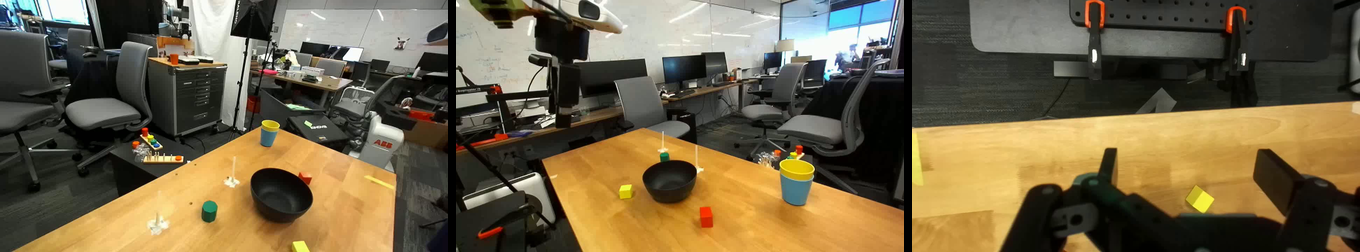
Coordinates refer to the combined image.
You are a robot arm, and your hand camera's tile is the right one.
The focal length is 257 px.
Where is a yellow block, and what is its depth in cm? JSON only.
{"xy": [1200, 199], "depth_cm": 46.2}
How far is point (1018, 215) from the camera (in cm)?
9.4
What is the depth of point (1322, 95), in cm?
149.5
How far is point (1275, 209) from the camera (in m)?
0.514
